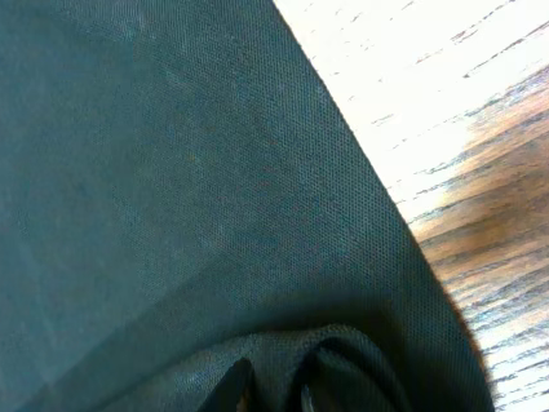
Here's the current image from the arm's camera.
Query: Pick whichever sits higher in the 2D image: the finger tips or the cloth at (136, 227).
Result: the cloth at (136, 227)
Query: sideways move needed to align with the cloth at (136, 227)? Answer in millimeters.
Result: left: 51
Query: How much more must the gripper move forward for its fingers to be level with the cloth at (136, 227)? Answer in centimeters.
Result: 6.9
